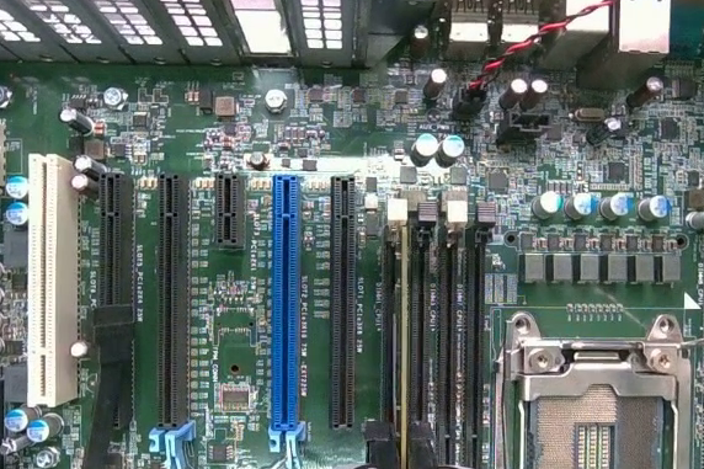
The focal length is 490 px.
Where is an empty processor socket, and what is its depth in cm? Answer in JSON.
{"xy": [596, 438], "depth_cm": 18.4}
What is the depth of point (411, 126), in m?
0.18
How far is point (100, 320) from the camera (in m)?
0.15
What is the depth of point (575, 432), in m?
0.18
